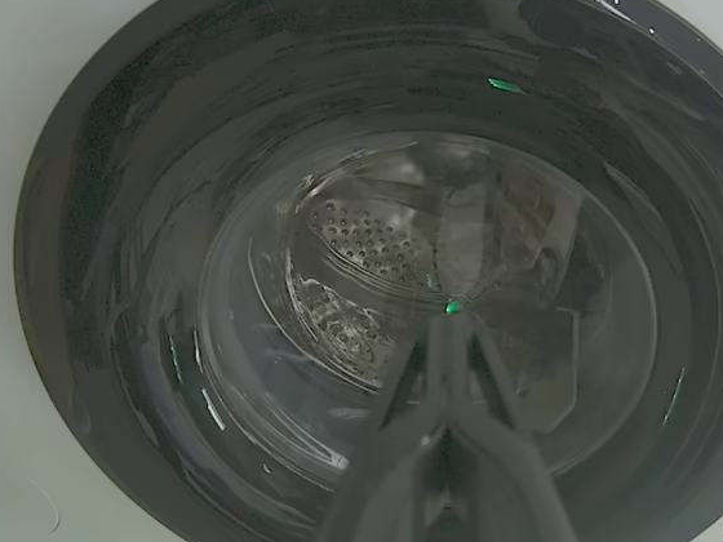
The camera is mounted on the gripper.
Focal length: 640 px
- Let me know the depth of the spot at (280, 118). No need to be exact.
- around 36 cm
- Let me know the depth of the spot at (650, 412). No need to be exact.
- around 41 cm
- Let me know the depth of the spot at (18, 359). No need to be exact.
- around 52 cm
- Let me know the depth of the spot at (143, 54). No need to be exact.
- around 34 cm
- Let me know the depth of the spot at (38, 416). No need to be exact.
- around 55 cm
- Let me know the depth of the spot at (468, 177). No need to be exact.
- around 40 cm
